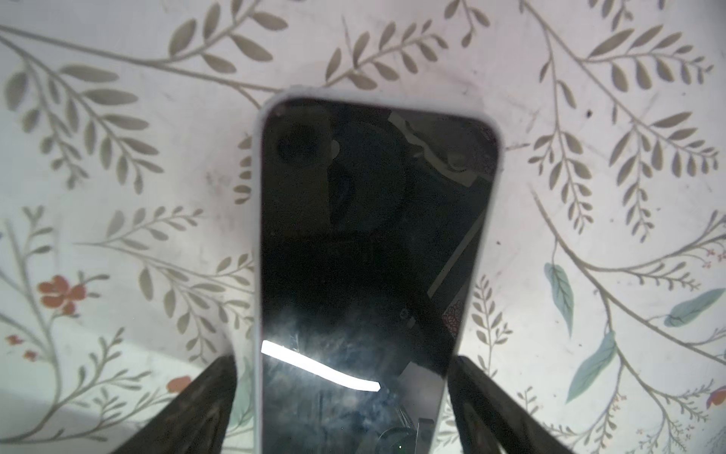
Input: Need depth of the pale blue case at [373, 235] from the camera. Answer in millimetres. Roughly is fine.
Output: Approx. 85 mm
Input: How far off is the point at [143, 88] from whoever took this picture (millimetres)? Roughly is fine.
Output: Approx. 67 mm
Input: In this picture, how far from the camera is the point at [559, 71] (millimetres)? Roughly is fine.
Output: Approx. 78 mm
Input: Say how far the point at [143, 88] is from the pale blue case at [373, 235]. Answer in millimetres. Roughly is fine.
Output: Approx. 75 mm
